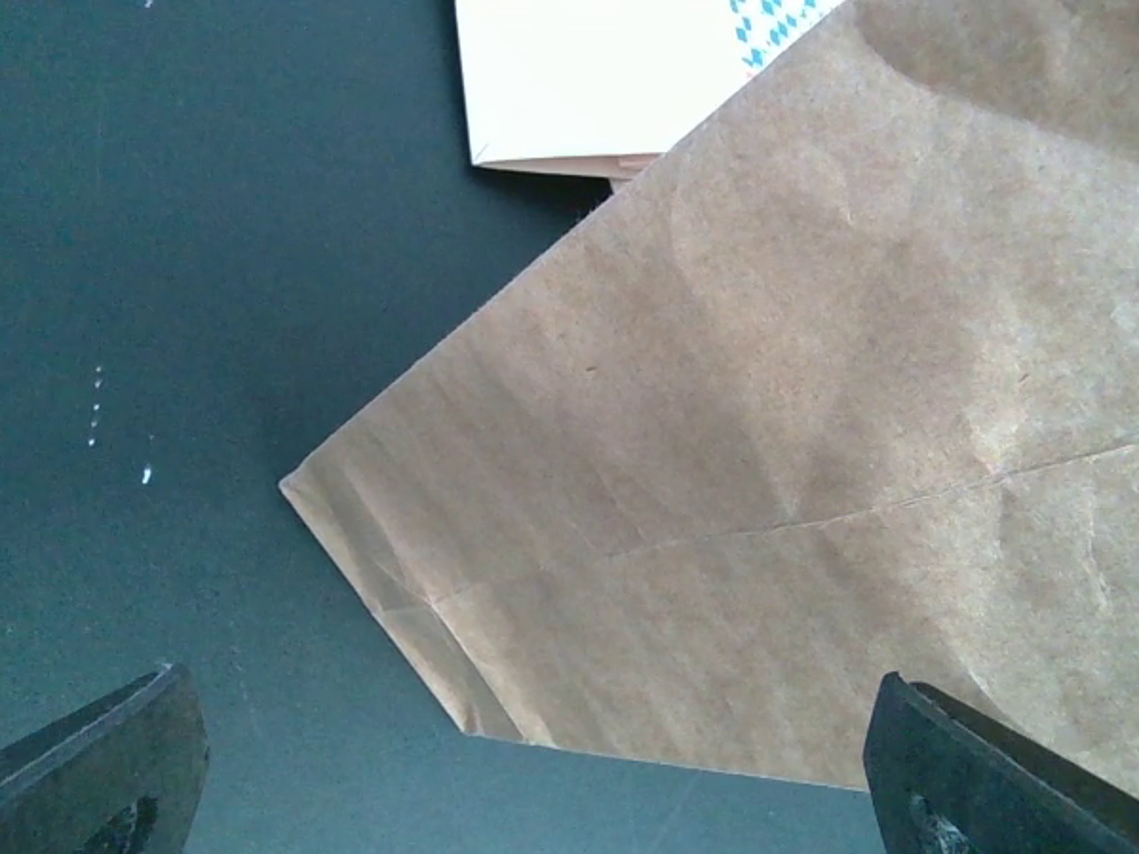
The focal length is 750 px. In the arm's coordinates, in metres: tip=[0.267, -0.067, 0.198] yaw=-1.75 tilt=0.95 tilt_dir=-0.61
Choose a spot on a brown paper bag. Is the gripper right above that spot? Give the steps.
Brown paper bag: pixel (786, 442)
Spot straight below the gripper: (254, 741)
Gap right in the image ≈ 0.035 m
Gap up in the image ≈ 0.041 m
Image right, in the arm's axes = (cos(yaw), sin(yaw)) = (cos(-1.75), sin(-1.75)) = (-0.178, -0.984)
Image up, in the arm's axes = (-sin(yaw), cos(yaw)) = (0.984, -0.178)
Move = gap right × image right + gap up × image up = 0.035 × (-0.178, -0.984) + 0.041 × (0.984, -0.178) = (0.034, -0.042) m
Goal = tip + move = (0.267, -0.067) + (0.034, -0.042) = (0.301, -0.109) m
Length of the move = √(0.034² + (-0.042)²) = 0.054 m
Lined up (within 0.02 m)? 0.054 ≥ 0.02, so no
